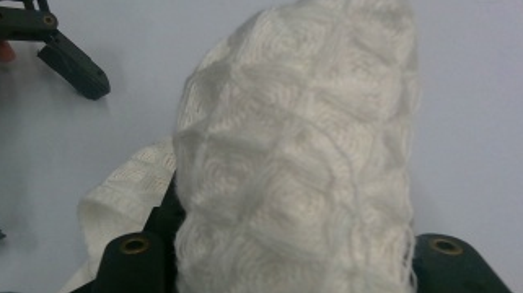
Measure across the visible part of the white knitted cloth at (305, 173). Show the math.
True span ≈ 4.8 cm
Endpoints: (176, 173), (404, 173)
Span in the image = 404 - 176 = 228 px
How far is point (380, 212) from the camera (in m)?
0.066
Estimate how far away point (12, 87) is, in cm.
22.2
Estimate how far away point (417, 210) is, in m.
0.200
